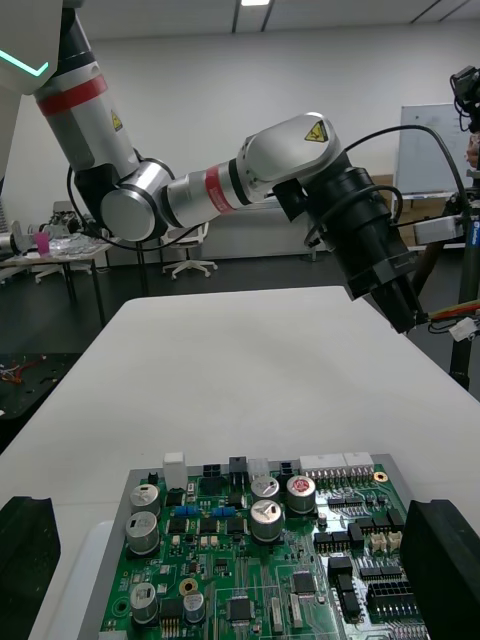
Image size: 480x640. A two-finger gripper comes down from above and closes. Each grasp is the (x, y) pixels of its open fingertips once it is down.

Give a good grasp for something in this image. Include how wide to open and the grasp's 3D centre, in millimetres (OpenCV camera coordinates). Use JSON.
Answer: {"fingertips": [[244, 481], [282, 554]], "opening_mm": 58, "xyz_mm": [16, 117, 237]}

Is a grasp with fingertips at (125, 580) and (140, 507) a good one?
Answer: No

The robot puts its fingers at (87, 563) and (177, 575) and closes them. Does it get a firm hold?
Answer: No

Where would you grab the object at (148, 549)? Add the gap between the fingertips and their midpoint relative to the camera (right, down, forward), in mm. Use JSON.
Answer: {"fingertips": [[104, 534], [187, 546]], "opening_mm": 51, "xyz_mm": [-52, 126, 225]}

